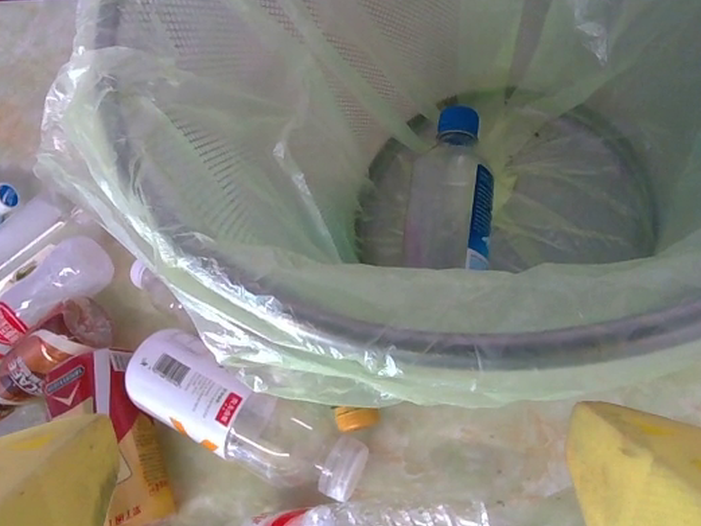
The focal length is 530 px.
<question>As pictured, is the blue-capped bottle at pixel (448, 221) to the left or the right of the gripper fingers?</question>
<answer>right</answer>
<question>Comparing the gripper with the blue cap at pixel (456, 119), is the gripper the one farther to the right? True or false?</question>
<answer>false</answer>
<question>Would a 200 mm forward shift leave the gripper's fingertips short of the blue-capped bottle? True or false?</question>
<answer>true</answer>
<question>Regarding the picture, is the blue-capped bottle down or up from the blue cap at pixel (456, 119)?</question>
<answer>down</answer>
